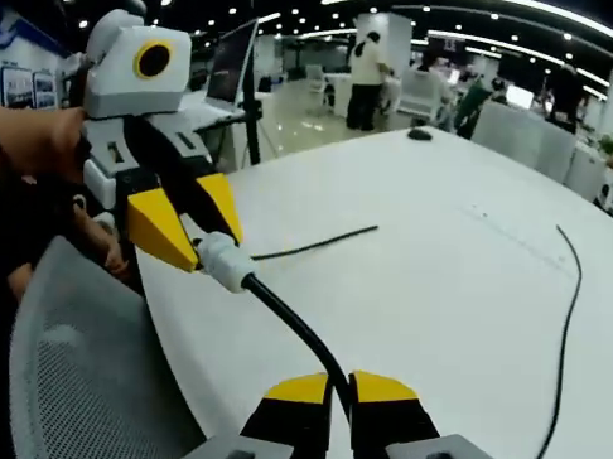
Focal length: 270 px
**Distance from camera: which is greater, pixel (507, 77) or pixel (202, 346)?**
pixel (507, 77)

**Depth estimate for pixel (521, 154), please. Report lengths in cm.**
79.4

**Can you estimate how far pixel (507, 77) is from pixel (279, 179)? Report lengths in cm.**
352.4

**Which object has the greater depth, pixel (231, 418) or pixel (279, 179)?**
pixel (279, 179)

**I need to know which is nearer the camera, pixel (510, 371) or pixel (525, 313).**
pixel (510, 371)

